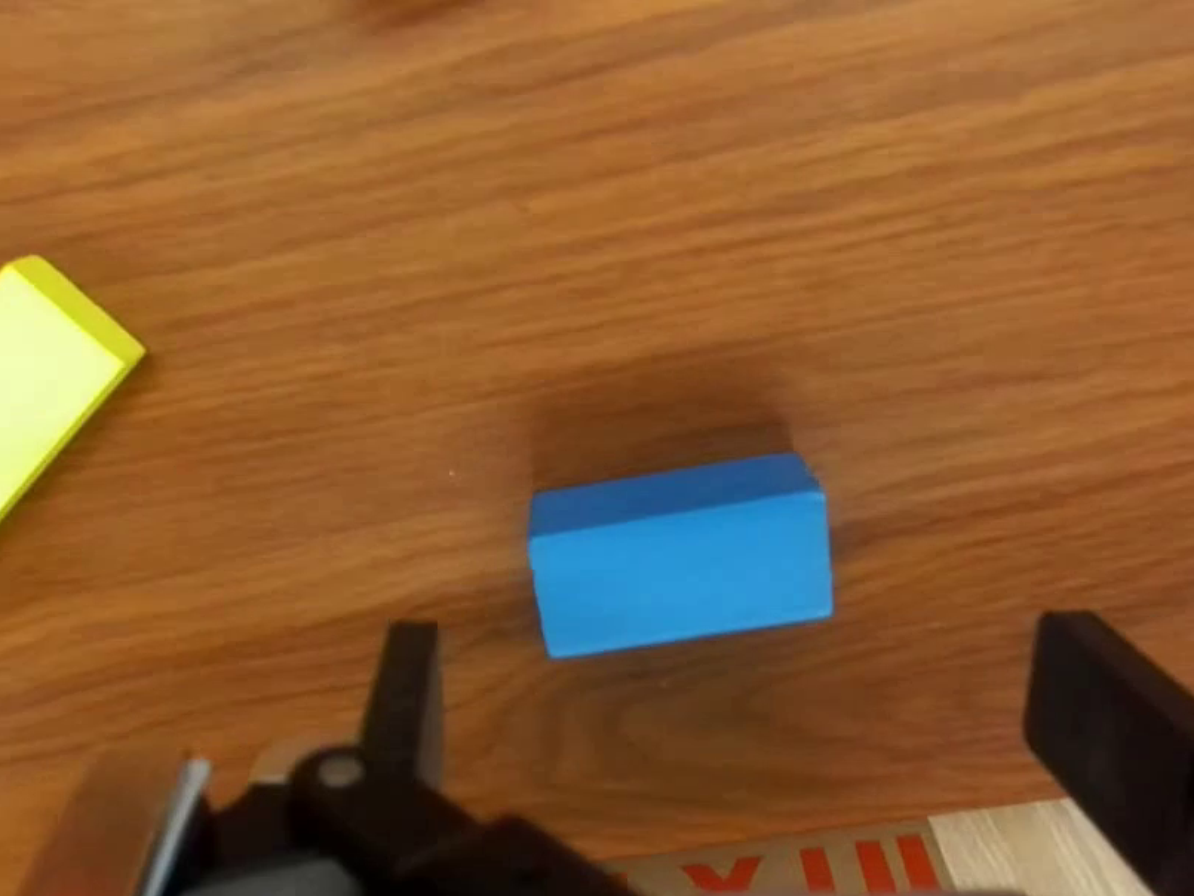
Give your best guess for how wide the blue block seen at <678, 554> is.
around 37 millimeters
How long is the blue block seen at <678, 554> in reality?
around 59 millimeters
